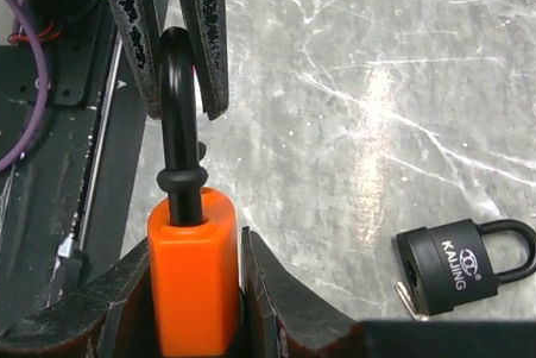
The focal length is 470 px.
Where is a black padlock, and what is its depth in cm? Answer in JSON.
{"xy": [446, 263], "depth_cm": 30.2}
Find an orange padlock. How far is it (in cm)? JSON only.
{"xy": [193, 258], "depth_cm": 9.3}
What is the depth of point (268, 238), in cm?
35.0
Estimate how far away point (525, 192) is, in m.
0.327
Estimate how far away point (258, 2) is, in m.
0.383
